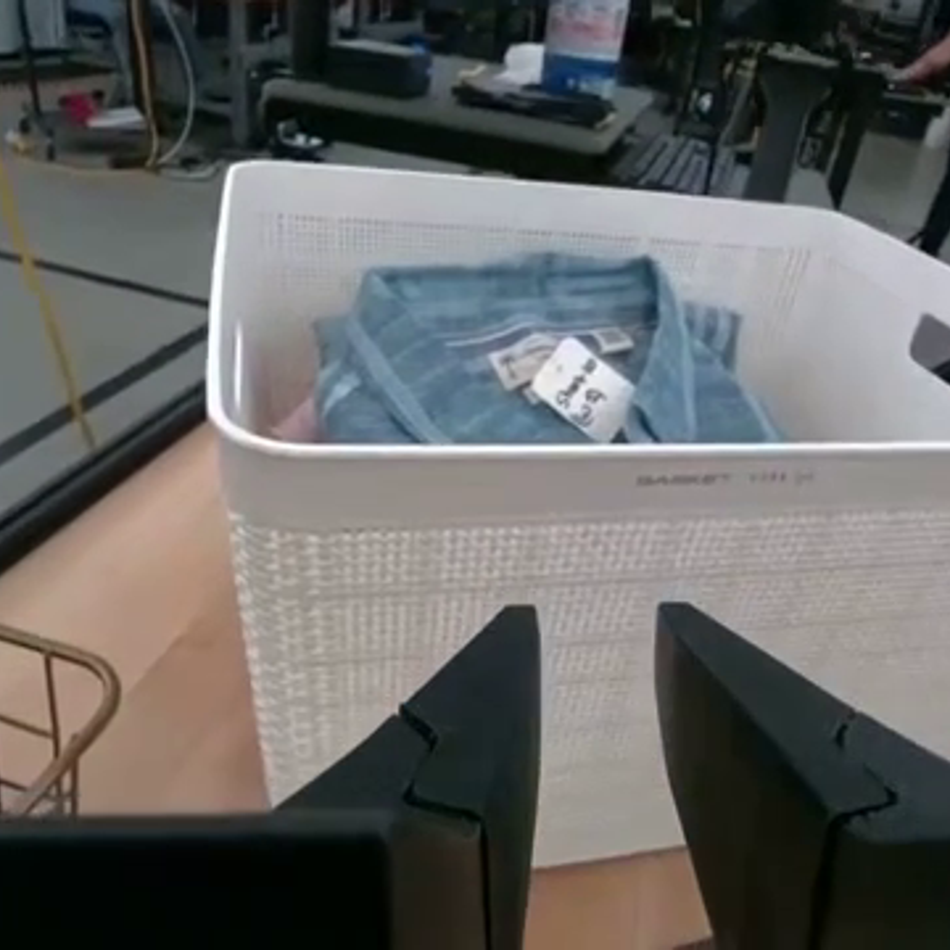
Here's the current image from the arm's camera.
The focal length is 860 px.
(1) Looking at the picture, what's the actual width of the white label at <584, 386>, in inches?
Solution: The white label at <584, 386> is roughly 1.9 in across.
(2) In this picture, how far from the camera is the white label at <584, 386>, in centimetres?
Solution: The white label at <584, 386> has a depth from the camera of 42.1 cm.
